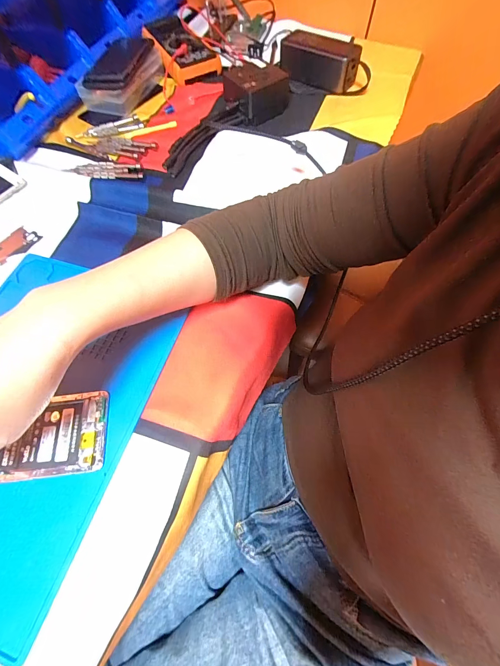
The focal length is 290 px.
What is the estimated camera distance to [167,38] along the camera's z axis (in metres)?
0.54

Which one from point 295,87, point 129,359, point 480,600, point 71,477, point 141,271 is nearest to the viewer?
point 480,600

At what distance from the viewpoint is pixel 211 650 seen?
328 mm

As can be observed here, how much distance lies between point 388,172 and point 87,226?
1.176 ft

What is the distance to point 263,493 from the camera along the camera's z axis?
0.34m

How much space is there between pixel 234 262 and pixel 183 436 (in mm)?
165

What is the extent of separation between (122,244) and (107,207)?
0.06 meters

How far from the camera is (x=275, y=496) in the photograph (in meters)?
0.33

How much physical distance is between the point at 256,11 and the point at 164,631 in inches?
41.42

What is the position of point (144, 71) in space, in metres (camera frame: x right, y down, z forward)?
(-0.183, -0.453, 0.508)

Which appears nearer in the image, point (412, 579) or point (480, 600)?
point (480, 600)

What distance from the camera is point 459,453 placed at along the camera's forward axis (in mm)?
156

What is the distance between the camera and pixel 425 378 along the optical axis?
17.5 centimetres

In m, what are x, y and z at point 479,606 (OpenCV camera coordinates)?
(0.105, 0.125, 0.134)

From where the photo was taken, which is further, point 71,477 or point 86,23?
point 86,23

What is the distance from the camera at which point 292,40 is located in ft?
1.59

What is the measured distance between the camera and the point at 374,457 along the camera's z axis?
19.2cm

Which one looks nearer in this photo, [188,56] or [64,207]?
[64,207]

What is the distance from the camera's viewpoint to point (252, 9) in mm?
582

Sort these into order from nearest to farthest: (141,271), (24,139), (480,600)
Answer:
(480,600), (141,271), (24,139)

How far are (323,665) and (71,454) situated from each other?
331 millimetres

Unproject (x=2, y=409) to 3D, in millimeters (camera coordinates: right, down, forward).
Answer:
(-147, 46, 174)

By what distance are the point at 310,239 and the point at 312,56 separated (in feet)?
1.40
